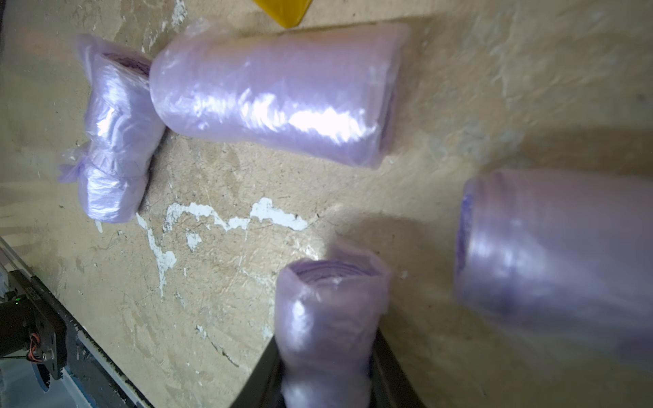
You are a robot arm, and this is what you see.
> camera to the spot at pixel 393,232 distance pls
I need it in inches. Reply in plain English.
In camera coordinates, the spot at pixel 393,232 has a depth of 4 in.
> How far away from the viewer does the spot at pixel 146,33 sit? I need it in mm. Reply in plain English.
From the lens, the spot at pixel 146,33 is about 153 mm away.
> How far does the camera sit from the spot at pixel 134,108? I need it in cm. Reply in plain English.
Along the camera's viewing axis, the spot at pixel 134,108 is 12 cm out.
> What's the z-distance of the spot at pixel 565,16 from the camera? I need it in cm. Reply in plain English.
From the lens, the spot at pixel 565,16 is about 6 cm away.
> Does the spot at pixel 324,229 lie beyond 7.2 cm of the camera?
yes
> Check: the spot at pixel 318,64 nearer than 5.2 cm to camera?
no
